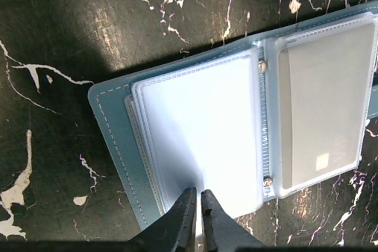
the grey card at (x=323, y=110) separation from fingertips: 0.081 metres.
